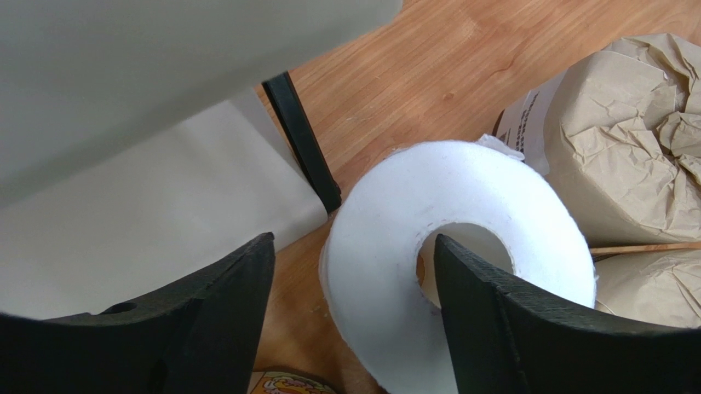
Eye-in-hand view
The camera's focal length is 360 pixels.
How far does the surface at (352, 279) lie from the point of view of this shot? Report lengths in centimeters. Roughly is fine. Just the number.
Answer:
13
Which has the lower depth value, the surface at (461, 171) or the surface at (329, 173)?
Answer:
surface at (461, 171)
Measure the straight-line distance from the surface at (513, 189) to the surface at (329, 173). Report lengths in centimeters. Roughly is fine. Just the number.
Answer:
11
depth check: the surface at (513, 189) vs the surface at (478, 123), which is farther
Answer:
surface at (478, 123)
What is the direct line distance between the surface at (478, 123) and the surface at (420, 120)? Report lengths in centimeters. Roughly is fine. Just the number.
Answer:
5
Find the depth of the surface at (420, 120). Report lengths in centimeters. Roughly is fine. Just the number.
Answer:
27
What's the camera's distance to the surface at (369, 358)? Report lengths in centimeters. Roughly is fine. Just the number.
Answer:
13
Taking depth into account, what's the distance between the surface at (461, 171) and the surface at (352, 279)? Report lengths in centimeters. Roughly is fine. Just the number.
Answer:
6
